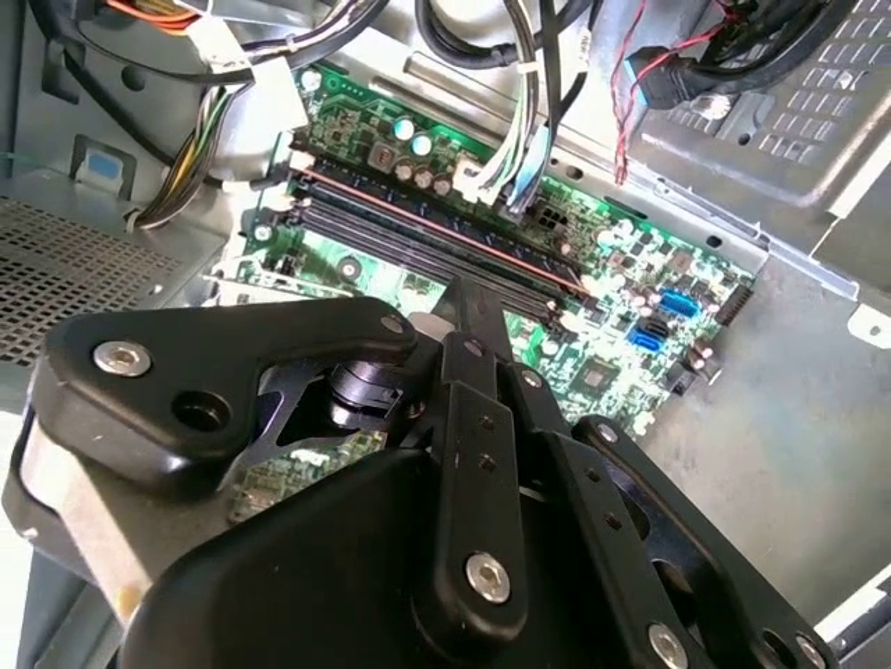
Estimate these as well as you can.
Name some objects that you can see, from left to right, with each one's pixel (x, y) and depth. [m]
- multicolored wire bundle: [194, 159]; 0.238 m
- white cable connector: [301, 160]; 0.227 m
- black RAM module: [326, 219]; 0.253 m
- black RAM module: [379, 195]; 0.228 m
- black cable bundle: [451, 49]; 0.233 m
- white cable connector: [467, 172]; 0.230 m
- multicolored wire bundle: [507, 160]; 0.204 m
- black cable bundle: [550, 28]; 0.193 m
- thin red wire: [621, 120]; 0.253 m
- green motherboard: [648, 310]; 0.277 m
- black cable connector: [673, 82]; 0.199 m
- black cable bundle: [794, 31]; 0.162 m

